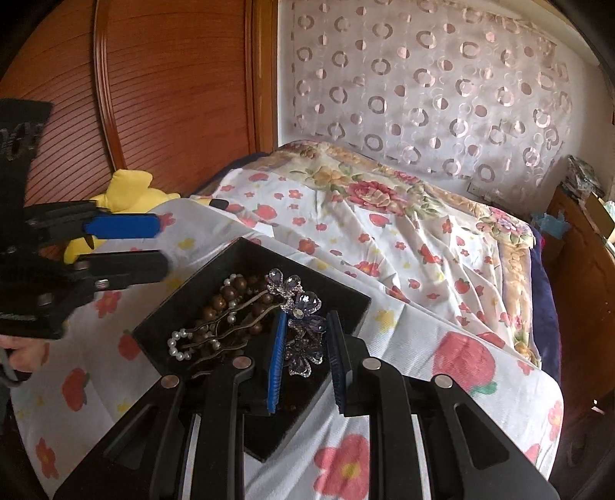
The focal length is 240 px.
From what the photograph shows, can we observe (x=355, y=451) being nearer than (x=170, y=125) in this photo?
Yes

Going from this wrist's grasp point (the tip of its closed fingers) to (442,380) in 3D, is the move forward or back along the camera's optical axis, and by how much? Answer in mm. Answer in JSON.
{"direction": "back", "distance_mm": 66}

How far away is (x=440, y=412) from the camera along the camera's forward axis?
2.02 inches

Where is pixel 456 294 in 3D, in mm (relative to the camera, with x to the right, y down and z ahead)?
(381, 87, 511)

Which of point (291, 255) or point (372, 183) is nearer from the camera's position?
point (291, 255)

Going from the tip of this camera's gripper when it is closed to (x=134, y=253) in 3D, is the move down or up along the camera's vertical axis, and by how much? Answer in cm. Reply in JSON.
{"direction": "up", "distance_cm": 4.0}

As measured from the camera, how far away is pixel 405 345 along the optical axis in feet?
0.63

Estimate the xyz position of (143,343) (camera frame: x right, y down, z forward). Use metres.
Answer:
(-0.116, 0.059, 0.132)

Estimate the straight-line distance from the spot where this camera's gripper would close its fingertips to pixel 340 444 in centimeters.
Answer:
10.2

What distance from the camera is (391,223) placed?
76.7 centimetres

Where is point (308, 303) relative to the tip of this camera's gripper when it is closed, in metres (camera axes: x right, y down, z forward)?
(0.000, -0.012, 0.001)

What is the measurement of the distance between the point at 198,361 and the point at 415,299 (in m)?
0.51

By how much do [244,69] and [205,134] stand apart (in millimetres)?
383

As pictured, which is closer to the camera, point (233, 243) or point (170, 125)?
point (233, 243)

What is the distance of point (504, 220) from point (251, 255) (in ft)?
3.78

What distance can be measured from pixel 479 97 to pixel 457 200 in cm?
97.3

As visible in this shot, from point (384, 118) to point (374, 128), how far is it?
0.406ft

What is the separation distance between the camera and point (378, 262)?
0.61 m

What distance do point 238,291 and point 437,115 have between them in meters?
1.82

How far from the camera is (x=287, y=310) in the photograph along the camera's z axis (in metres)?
0.13

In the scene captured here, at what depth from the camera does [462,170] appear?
56.12 inches

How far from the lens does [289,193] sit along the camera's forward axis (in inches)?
33.82

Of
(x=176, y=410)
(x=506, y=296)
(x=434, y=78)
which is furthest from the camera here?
(x=434, y=78)

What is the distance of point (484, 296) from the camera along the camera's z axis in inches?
20.30

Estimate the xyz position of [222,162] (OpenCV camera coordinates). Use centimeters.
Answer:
(-39.6, -46.1, 100.4)

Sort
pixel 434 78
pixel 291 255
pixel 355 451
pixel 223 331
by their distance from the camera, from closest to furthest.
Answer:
1. pixel 355 451
2. pixel 223 331
3. pixel 291 255
4. pixel 434 78

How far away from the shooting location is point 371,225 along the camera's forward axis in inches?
29.45
